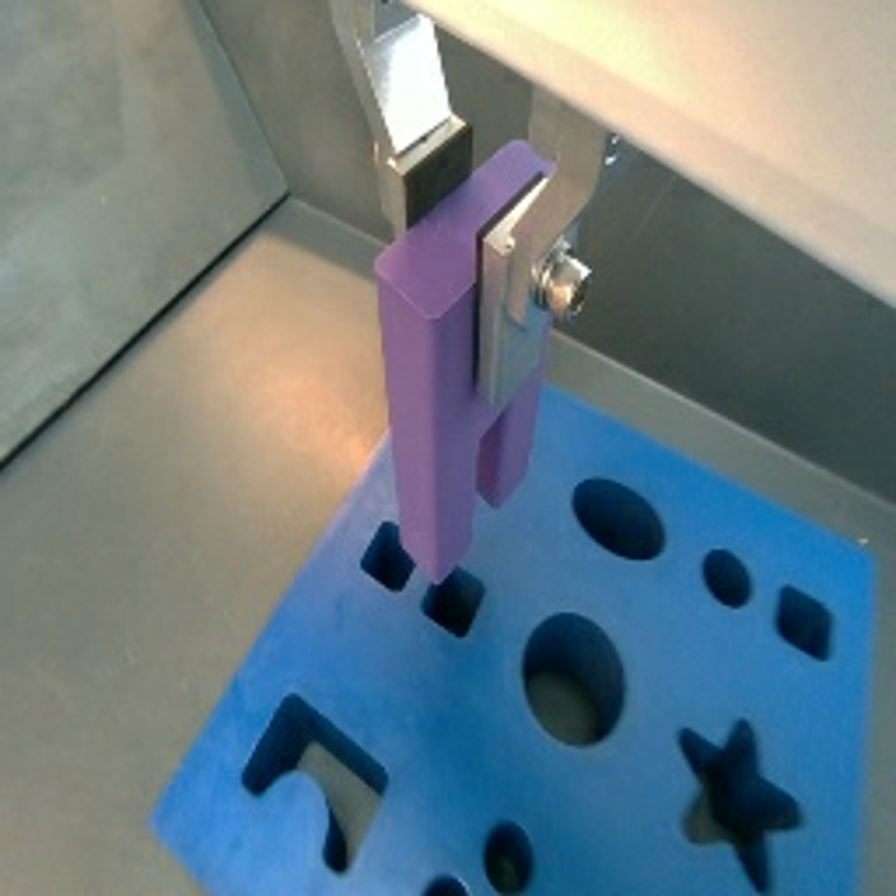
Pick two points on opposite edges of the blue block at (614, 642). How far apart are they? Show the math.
Physical size ~ 26.2 cm
Edges: (260, 642), (869, 642)
Apparent size = 869 - 260 = 609 px
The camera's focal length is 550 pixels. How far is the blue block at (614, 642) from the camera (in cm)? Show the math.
Depth = focal length * physical size / apparent size = 550 * 26.2 / 609 = 23.7 cm
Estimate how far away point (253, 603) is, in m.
0.298
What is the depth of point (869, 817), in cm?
24.7
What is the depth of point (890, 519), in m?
0.321
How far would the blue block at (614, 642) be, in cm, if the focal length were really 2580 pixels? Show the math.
Depth = focal length * physical size / apparent size = 2580 * 26.2 / 609 = 111.0 cm
